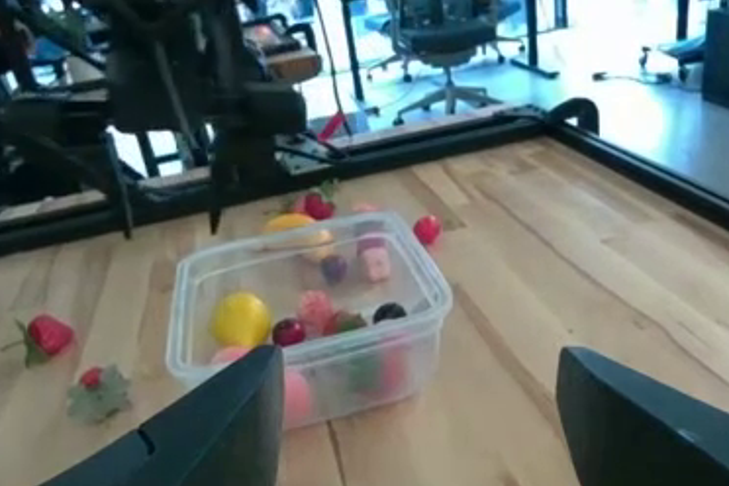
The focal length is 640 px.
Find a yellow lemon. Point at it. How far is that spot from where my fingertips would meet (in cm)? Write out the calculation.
Where the fingertips would meet: pixel (439, 376), depth ≈ 10.9 cm
Yellow lemon: pixel (243, 316), depth ≈ 44.0 cm
Forward = object depth − fingertip depth = 44.0 − 10.9 = 33.1 cm
Right of the fingertips ≈ -10.3 cm
Down from the fingertips ≈ 1.5 cm
Straight-line distance = √(forward² + right² + down²) = √(33.1² + (-10.3)² + 1.5²) = 34.7 cm
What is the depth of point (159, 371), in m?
0.467
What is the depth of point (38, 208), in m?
0.812
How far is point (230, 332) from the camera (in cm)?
43.4
